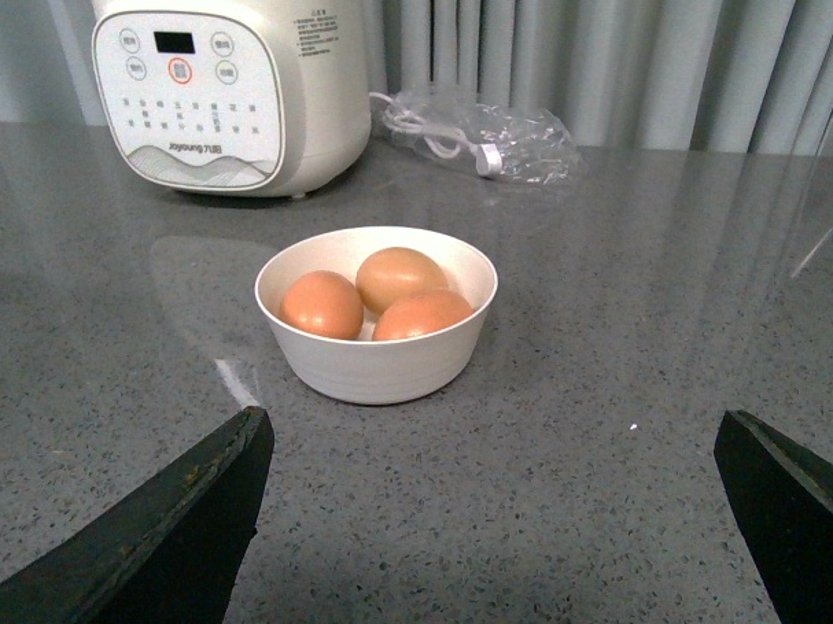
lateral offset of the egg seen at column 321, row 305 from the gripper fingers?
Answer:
left 0.065 m
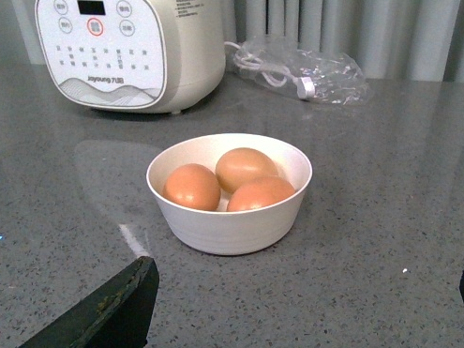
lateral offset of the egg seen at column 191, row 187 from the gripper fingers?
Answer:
left 0.065 m
